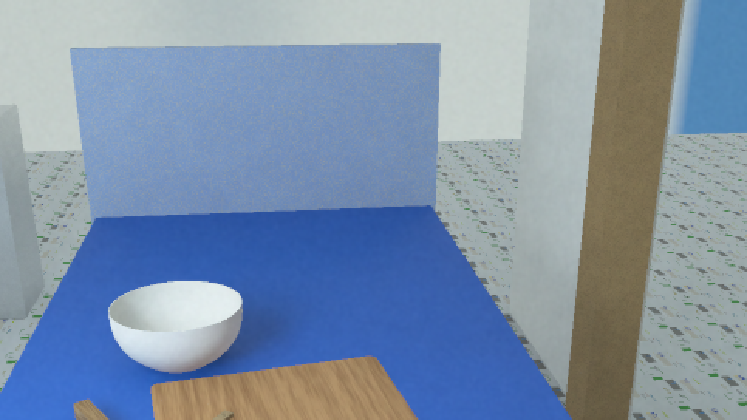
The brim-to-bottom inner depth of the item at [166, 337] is 8.6 centimetres.
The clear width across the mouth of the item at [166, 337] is 19.0 centimetres.
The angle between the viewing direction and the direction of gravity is 73 degrees.
